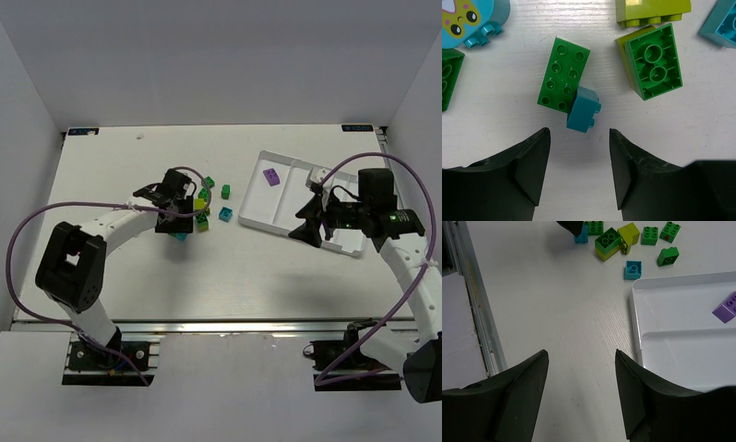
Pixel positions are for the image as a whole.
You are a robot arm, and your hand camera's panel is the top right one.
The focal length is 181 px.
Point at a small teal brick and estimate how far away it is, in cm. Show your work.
Pixel: (583, 109)
Edges: (576, 130), (592, 90)
Span in the image = sqrt((592 - 576)^2 + (130 - 90)^2) = 43 px
Actual span: about 4.0 cm
Distance = focal length * actual span / span in the image = 181 * 4.0 / 43 = 16.8 cm
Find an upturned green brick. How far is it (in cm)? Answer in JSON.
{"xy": [654, 60], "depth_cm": 13.1}
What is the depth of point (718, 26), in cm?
13.9
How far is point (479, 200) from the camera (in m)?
0.057
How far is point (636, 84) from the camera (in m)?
0.144
